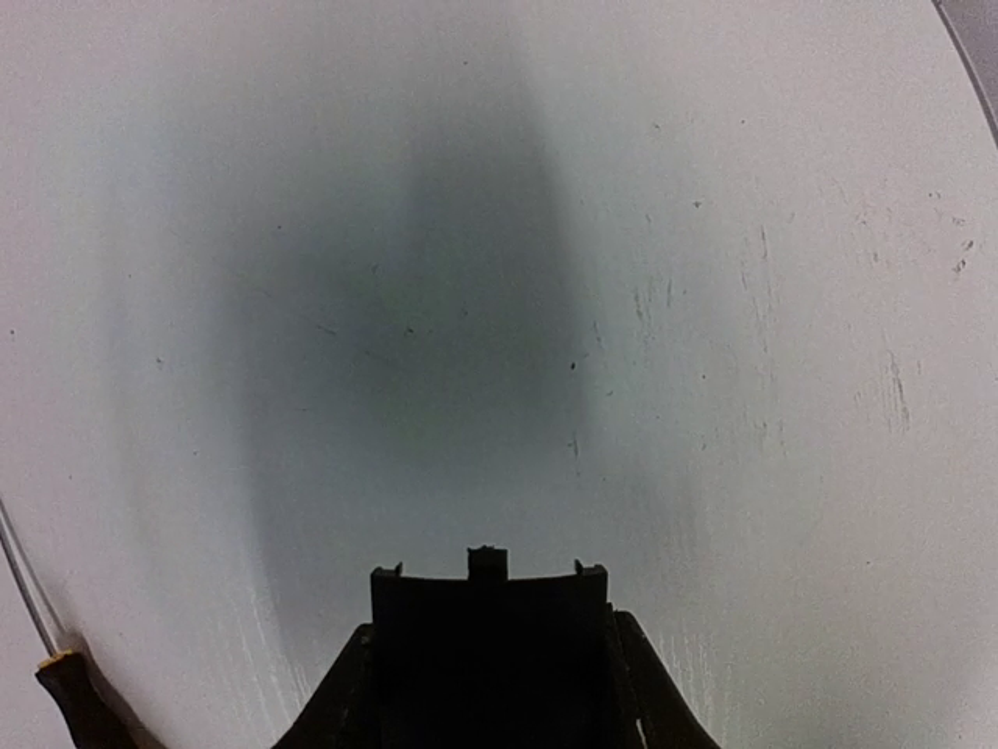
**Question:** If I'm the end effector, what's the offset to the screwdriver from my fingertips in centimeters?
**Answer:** left by 12.1, then down by 5.8, then back by 0.9

